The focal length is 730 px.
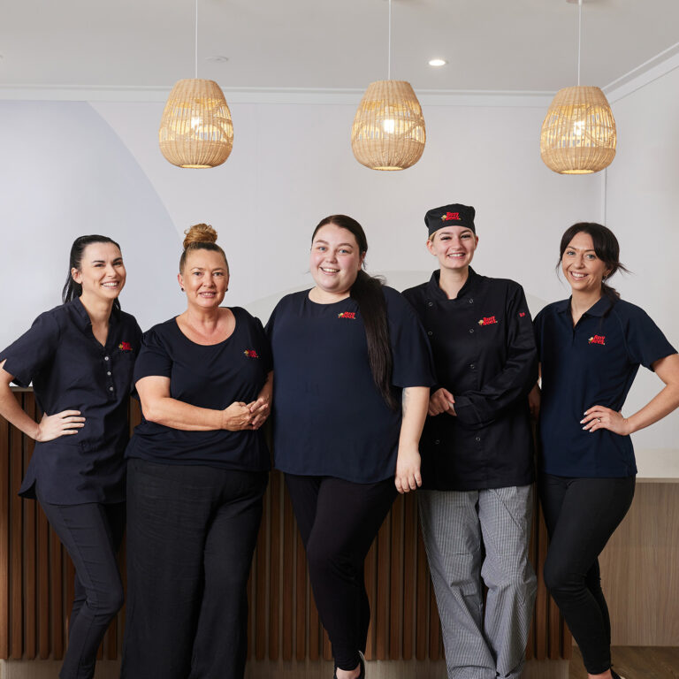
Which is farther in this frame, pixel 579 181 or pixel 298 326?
pixel 579 181

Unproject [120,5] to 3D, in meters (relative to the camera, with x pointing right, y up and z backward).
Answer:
(-1.21, 1.84, -4.03)

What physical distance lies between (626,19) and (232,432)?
3.49 m

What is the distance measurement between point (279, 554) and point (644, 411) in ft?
4.29

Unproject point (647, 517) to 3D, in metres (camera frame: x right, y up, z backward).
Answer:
(1.29, -0.75, -3.07)

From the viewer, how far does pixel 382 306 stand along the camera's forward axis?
2.16m

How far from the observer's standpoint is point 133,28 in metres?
4.37

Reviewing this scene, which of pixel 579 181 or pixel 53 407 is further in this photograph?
pixel 579 181

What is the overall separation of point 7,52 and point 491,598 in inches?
180

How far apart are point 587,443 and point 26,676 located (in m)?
2.10

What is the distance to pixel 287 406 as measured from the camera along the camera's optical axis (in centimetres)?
217

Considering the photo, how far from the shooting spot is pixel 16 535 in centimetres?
253

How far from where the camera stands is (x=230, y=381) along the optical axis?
7.00ft

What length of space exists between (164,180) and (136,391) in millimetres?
3821

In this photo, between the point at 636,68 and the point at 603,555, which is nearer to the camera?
the point at 603,555

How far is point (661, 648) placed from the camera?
3.08 metres

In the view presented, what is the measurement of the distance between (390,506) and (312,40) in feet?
11.0

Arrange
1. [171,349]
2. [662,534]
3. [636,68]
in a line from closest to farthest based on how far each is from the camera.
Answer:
[171,349] < [662,534] < [636,68]

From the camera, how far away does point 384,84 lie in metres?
3.13

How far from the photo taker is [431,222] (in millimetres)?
2354

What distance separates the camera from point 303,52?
4.79 meters

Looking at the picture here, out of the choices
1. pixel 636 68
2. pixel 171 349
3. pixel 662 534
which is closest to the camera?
pixel 171 349

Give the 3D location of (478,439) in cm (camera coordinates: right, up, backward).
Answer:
(43, -31, -225)
